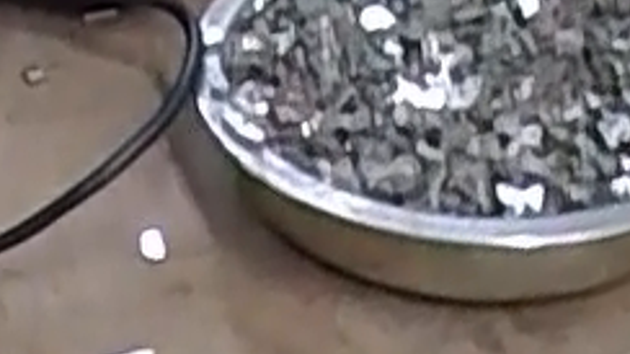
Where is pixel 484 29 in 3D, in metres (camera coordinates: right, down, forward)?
(0.038, -0.033, 0.341)

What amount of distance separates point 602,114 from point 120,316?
0.111m

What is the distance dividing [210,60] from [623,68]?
0.090 meters

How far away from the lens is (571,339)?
0.304 m

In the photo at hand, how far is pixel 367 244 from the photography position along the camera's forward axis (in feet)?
0.973

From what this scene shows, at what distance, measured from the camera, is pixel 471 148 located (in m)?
0.314

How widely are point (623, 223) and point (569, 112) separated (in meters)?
0.043

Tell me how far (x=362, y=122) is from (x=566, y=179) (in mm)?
43

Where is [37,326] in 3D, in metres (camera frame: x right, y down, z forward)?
(-0.058, 0.031, 0.310)

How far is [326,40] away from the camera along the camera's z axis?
0.340 metres

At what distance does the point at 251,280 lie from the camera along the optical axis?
1.047ft

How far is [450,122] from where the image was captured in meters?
0.318

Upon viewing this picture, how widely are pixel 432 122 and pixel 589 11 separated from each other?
0.175 ft

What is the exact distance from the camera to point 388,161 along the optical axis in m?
0.314

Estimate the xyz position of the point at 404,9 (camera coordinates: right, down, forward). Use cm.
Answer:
(2.0, -3.9, 34.7)

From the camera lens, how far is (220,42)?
33.6 centimetres

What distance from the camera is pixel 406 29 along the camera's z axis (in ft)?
1.116

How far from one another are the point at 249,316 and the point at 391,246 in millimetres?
34
